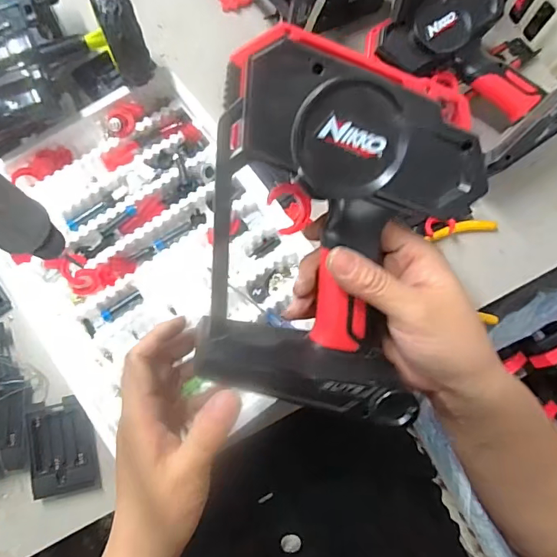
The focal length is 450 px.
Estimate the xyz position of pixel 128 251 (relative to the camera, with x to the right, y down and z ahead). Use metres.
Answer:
(-0.149, -0.027, 0.432)

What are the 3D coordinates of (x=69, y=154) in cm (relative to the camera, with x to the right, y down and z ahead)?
(-21.8, -13.0, 45.3)

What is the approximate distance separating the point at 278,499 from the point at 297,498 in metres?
0.019

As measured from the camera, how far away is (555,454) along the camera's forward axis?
296mm

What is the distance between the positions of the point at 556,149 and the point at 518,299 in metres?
0.177

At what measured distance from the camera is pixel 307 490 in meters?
0.460

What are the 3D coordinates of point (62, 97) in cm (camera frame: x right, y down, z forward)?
(-23.8, -19.9, 47.7)

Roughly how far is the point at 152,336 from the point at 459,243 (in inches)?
13.72

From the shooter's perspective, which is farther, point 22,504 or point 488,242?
point 488,242

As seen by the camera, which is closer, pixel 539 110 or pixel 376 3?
pixel 539 110

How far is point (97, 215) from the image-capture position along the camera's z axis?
0.435 metres

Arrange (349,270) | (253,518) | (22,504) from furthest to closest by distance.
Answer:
1. (253,518)
2. (22,504)
3. (349,270)

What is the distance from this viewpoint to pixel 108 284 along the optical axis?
16.69 inches

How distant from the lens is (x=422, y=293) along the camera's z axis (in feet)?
0.813

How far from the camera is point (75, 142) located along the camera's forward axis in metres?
0.461

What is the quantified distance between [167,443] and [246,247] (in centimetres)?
23.9

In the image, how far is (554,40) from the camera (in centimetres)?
53.3

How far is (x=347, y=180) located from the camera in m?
0.228

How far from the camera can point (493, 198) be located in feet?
1.635

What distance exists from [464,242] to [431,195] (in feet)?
0.877

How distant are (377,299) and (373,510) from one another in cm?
27.5

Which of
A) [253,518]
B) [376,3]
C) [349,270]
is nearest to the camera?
[349,270]
